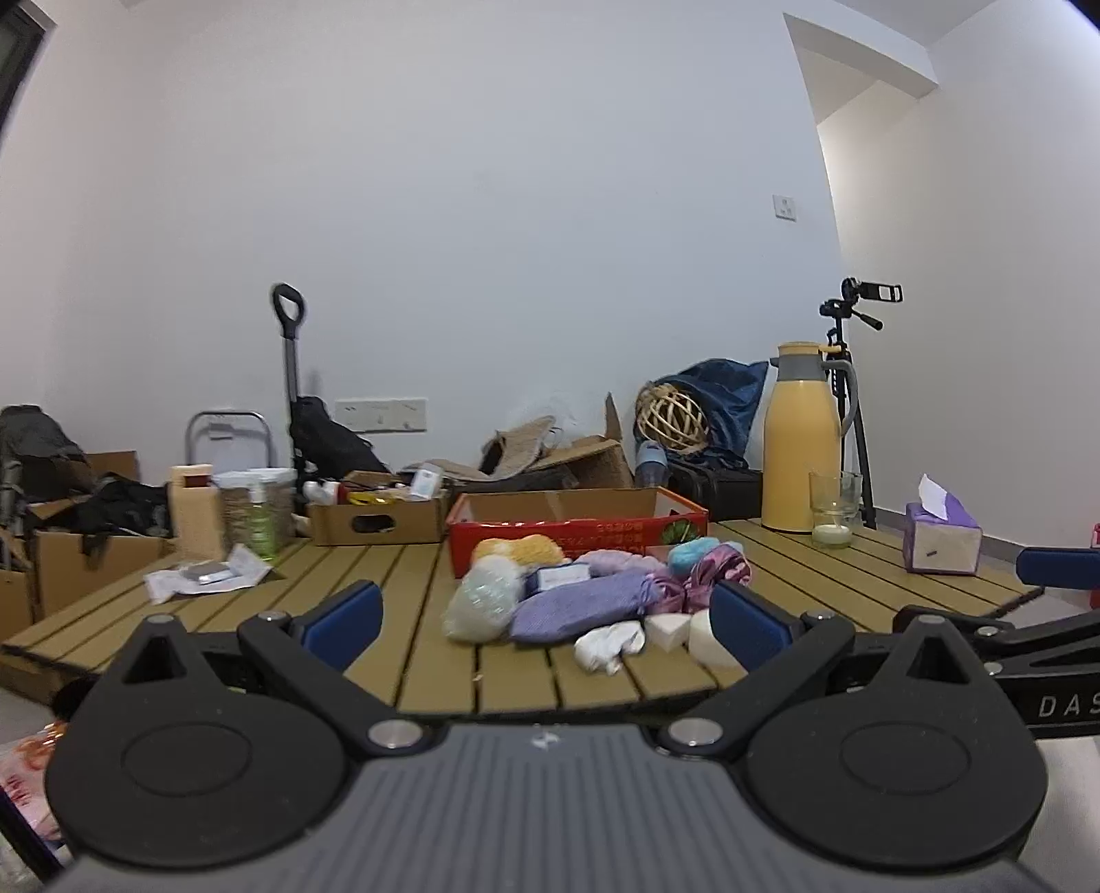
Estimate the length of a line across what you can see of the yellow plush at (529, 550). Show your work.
True size ≈ 10.0 cm
Opposite edges: (474, 550), (562, 550)
Apparent size = 562 - 474 = 88 px
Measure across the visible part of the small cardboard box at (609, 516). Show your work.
True size ≈ 33.9 cm
Opposite edges: (449, 536), (699, 505)
Apparent size = sqrt((699 - 449)^2 + (536 - 505)^2) = 252 px
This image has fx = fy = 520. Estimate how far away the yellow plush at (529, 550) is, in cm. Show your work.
Distance = focal length * true size / apparent size = 520 * 10.0 / 88 = 59.1 cm
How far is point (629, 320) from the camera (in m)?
1.437
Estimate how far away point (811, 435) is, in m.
0.746
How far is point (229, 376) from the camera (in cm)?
129.6
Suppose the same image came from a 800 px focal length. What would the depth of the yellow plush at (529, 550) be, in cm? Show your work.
Distance = focal length * true size / apparent size = 800 * 10.0 / 88 = 90.9 cm
